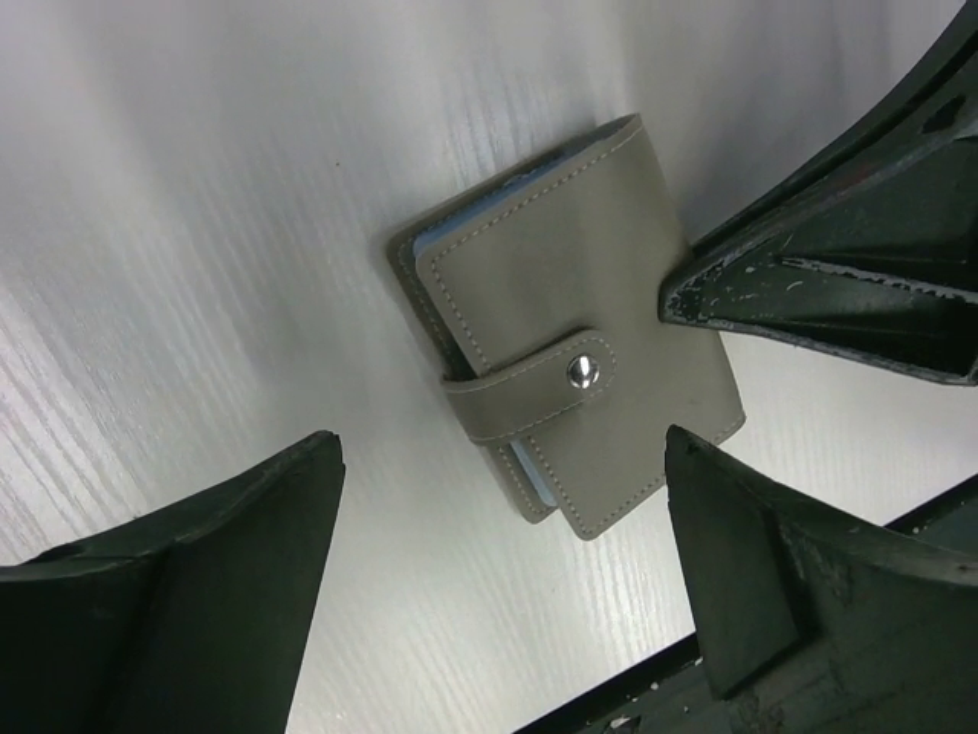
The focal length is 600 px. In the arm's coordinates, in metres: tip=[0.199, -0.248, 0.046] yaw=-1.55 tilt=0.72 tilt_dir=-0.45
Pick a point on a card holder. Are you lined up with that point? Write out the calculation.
Card holder: pixel (531, 276)
Where the gripper would land if it went straight down: (472, 417)
Error right in the picture ~ 0.015 m
Error up in the picture ~ 0.040 m
Picture right, in the arm's axes = (cos(yaw), sin(yaw)) = (cos(-1.55), sin(-1.55)) = (0.021, -1.000)
Picture up, in the arm's axes = (-sin(yaw), cos(yaw)) = (1.000, 0.021)
Move = error right * picture right + error up * picture up = 0.015 * (0.021, -1.000) + 0.040 * (1.000, 0.021) = (0.040, -0.014) m
Goal = tip + move = (0.199, -0.248) + (0.040, -0.014) = (0.239, -0.262) m
Length of the move = sqrt(0.040**2 + (-0.014)**2) = 0.042 m
Lined up (within 0.02 m)? 0.042 >= 0.02, so no
